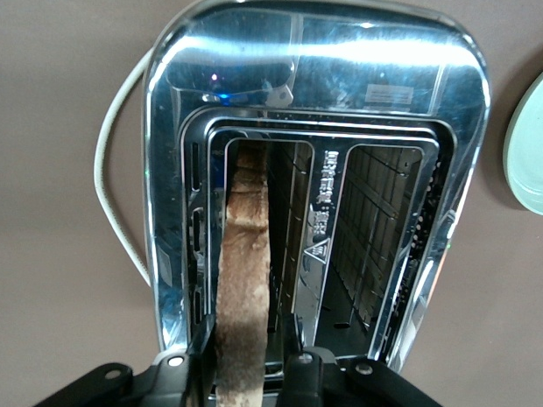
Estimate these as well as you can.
How far does the spot at pixel (514, 148) lie from the point of view of this shot?
Options: 0.666 m | 0.353 m | 0.187 m | 1.256 m
Answer:
0.353 m
The spot at pixel (264, 11) or the spot at pixel (66, 90), which one's closer?
Options: the spot at pixel (264, 11) | the spot at pixel (66, 90)
Answer:
the spot at pixel (264, 11)
What's the straight distance from the spot at pixel (264, 11) over to the spot at pixel (514, 148)?
Options: 0.067 m | 0.202 m | 0.116 m | 0.350 m
Answer:
0.350 m
Distance from camera to the spot at pixel (77, 228) minus distance to the spot at pixel (334, 206): what is it?
Options: 0.175 m | 0.254 m
Answer:
0.175 m
Who's closer to the camera, the spot at pixel (446, 290) or the spot at pixel (153, 155)?
Options: the spot at pixel (446, 290) | the spot at pixel (153, 155)
Answer:
the spot at pixel (153, 155)
